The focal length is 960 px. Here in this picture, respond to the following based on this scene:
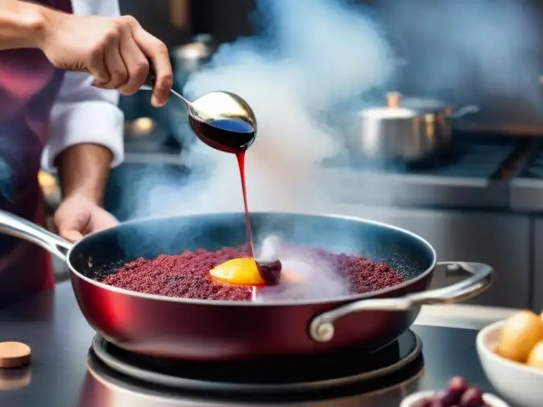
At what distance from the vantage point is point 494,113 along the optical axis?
3.32 m

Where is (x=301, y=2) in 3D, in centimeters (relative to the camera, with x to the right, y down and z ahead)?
(10, -69, 324)

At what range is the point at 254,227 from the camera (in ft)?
5.17

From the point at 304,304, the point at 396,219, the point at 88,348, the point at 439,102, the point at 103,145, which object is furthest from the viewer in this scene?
the point at 439,102

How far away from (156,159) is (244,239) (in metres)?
1.41

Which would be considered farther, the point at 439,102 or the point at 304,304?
the point at 439,102

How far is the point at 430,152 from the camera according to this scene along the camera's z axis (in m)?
2.72

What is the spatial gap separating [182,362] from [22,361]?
220 mm

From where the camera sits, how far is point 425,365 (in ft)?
4.04

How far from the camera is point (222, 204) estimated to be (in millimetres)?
2314

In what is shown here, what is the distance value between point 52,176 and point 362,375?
2.07 m

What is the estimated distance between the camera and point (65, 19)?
4.08 feet

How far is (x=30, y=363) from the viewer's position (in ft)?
4.02

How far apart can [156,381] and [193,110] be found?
417 mm

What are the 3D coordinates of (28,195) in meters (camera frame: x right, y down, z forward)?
(-0.47, -0.02, 1.85)

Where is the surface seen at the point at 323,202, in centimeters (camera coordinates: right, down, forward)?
(15, 0, 273)

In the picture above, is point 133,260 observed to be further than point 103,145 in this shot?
No

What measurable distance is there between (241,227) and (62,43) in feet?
1.62

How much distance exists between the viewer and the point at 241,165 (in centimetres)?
147

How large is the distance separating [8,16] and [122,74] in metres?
0.18

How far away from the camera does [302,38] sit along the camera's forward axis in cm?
322

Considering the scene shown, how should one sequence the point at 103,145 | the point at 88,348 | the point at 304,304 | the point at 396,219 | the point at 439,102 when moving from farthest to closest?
the point at 439,102, the point at 396,219, the point at 103,145, the point at 88,348, the point at 304,304

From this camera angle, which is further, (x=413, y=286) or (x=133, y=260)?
(x=133, y=260)
